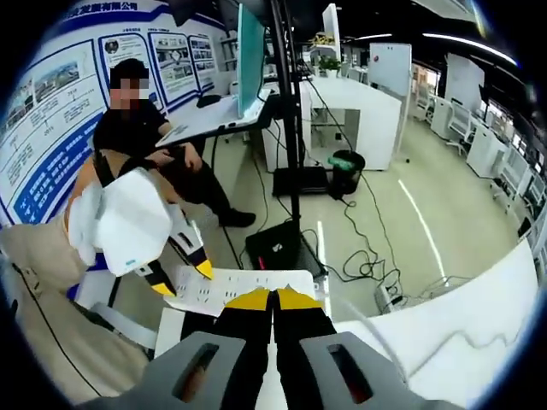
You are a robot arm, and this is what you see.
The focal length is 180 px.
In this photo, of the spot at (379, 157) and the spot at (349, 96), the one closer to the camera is the spot at (349, 96).
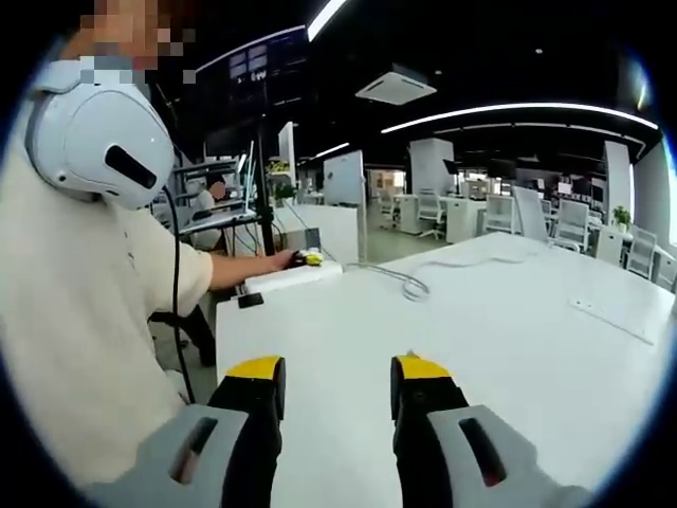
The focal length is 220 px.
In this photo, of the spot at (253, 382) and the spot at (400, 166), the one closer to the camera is the spot at (253, 382).
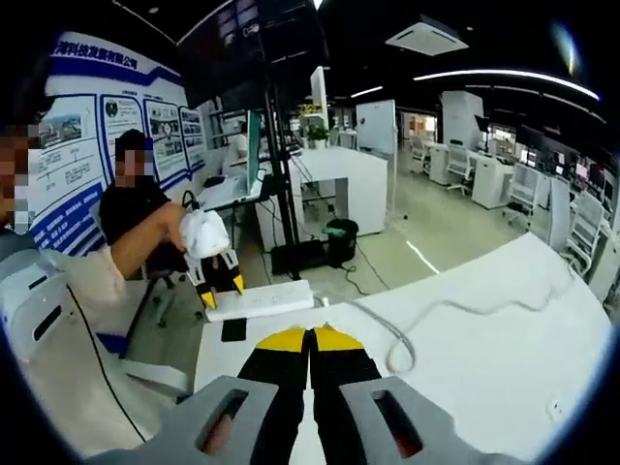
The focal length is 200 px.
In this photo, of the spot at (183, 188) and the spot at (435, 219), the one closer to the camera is the spot at (435, 219).
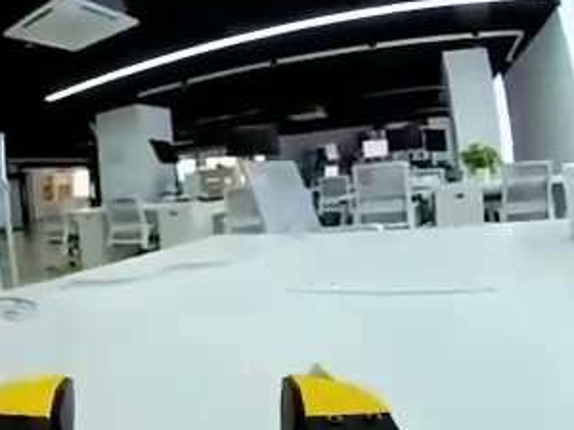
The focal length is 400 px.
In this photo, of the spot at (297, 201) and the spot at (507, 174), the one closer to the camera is the spot at (297, 201).
